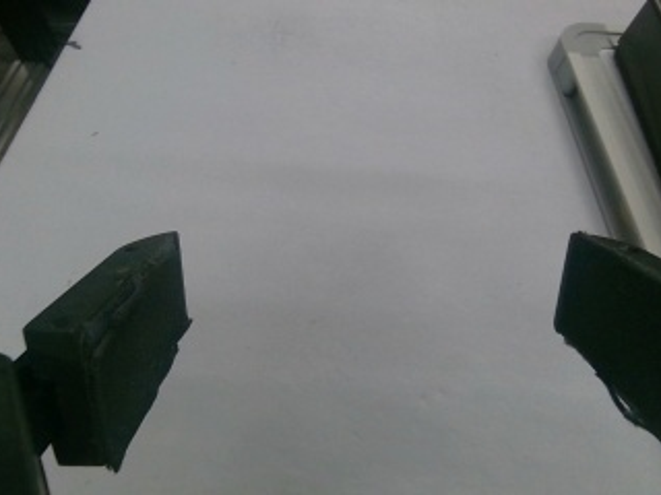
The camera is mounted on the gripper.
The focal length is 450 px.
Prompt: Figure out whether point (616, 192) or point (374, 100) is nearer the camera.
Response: Point (616, 192).

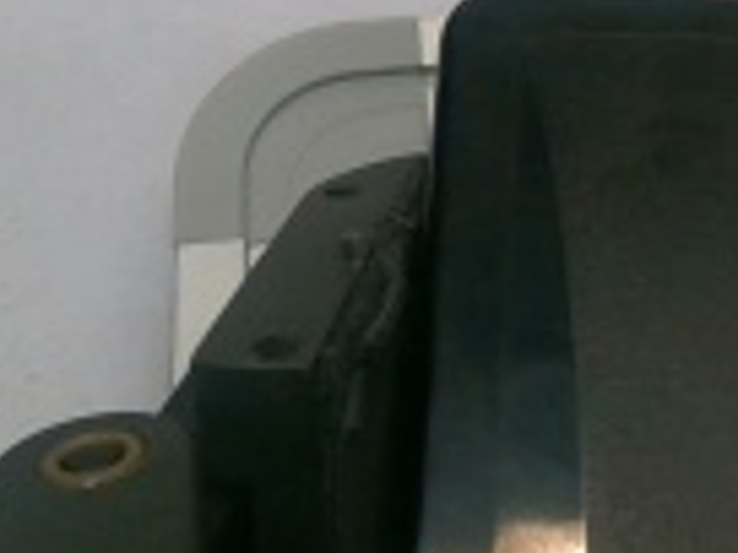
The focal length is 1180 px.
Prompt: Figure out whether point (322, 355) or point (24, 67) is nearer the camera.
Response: Point (322, 355).

